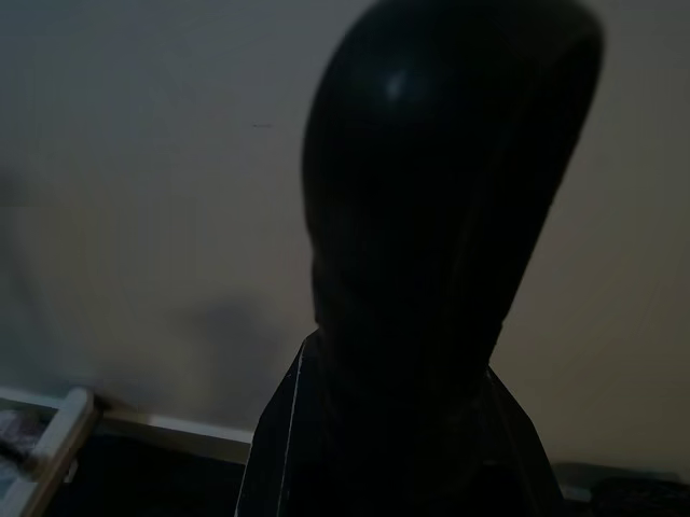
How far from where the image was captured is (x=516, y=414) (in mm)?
78

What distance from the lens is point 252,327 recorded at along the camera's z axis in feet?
1.38

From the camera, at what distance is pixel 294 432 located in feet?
0.23

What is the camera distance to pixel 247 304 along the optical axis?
39.8 centimetres

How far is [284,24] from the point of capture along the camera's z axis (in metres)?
0.23

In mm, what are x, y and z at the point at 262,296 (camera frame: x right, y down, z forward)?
(-71, 37, 387)

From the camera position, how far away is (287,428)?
0.07 metres

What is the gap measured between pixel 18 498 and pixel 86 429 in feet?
0.33

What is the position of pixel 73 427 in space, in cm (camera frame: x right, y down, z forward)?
(-37.5, 24.0, 60.6)

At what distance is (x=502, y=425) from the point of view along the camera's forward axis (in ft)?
0.24

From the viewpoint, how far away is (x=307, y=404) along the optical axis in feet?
0.24

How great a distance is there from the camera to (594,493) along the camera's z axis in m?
0.46

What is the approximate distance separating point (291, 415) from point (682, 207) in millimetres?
287

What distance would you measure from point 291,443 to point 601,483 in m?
0.53

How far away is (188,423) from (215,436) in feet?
0.14

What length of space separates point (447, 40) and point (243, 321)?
0.39 meters

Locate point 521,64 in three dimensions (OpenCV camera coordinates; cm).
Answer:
(2.2, -2.4, 5.4)
